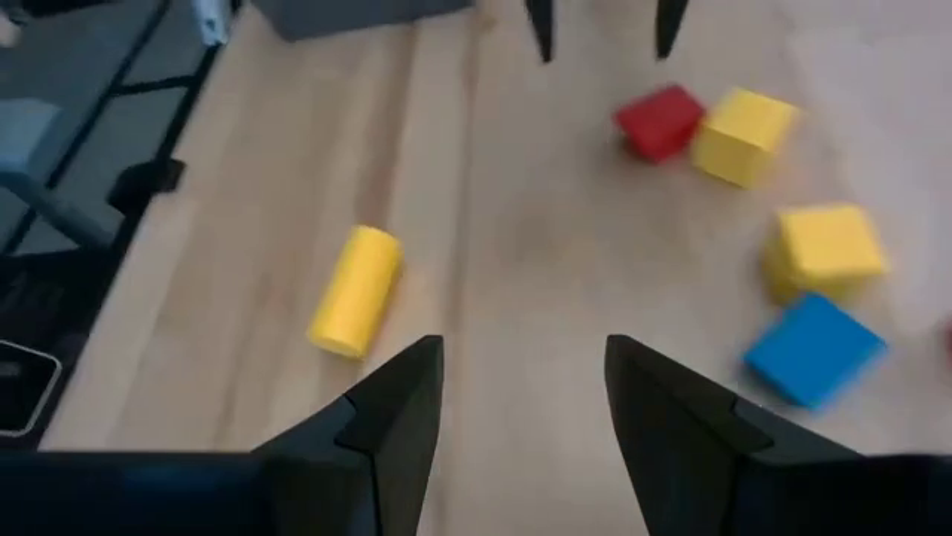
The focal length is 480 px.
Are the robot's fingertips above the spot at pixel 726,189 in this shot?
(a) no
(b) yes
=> a
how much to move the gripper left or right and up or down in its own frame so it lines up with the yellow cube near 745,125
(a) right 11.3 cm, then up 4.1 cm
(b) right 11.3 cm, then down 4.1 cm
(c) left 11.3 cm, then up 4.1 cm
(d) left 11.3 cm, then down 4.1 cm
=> a
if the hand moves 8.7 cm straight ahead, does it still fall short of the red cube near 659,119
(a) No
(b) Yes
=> b
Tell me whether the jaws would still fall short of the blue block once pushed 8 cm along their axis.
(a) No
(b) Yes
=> a
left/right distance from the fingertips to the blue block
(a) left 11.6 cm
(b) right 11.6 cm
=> b
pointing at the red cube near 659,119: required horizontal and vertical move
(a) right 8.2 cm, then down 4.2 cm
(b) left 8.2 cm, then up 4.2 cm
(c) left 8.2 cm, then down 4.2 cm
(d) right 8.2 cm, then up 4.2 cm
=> d
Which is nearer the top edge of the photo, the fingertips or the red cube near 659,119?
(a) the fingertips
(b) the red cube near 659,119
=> b
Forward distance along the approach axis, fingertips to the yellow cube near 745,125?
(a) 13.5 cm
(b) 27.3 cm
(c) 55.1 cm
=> a
